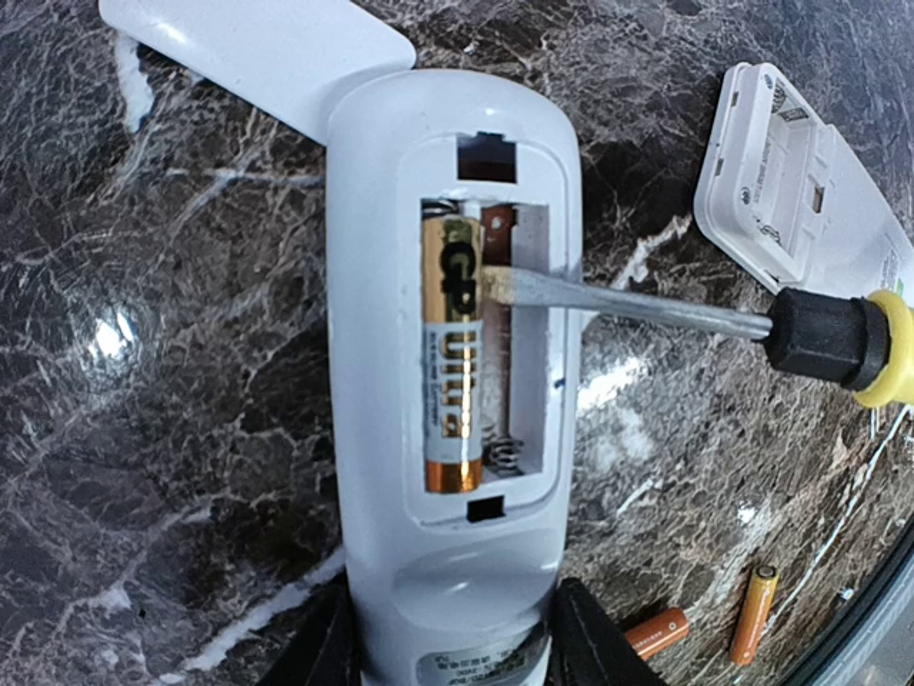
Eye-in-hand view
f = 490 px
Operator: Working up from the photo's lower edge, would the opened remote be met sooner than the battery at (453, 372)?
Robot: no
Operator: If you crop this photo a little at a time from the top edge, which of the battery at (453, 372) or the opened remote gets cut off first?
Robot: the opened remote
